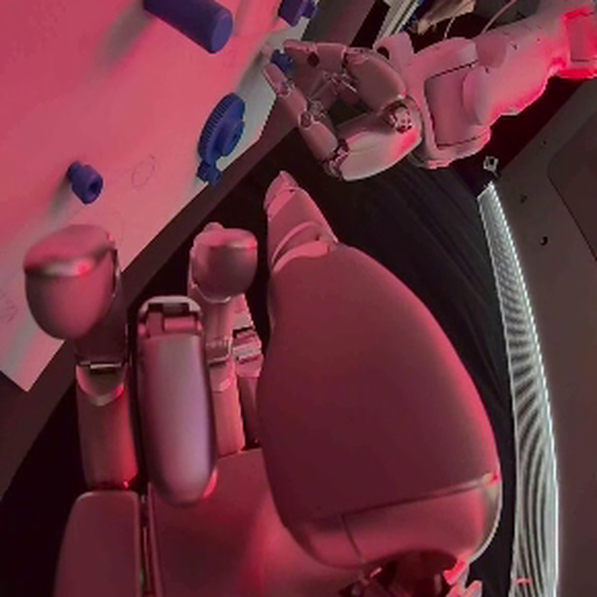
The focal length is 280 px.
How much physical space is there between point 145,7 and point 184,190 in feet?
0.615

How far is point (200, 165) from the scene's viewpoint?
9.97 inches

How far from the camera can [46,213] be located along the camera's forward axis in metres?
0.094

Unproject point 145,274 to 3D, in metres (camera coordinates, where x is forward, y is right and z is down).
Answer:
(0.284, -0.173, -0.020)

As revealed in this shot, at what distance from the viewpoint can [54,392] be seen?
206 mm

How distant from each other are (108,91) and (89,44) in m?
0.026

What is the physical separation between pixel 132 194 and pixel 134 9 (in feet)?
0.369

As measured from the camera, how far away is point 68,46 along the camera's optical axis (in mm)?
60

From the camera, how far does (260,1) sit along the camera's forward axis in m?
0.157

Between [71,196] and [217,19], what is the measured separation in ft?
0.324

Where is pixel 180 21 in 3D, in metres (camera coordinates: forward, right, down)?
(0.080, -0.045, -0.086)

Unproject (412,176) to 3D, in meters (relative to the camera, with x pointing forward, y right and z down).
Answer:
(1.673, 0.759, -0.641)

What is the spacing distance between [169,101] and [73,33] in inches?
3.65

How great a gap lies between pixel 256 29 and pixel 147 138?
0.116 metres

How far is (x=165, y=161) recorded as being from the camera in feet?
0.624

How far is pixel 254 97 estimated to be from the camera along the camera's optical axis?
0.283 metres

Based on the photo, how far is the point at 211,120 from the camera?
0.708 ft

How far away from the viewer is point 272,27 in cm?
19.9
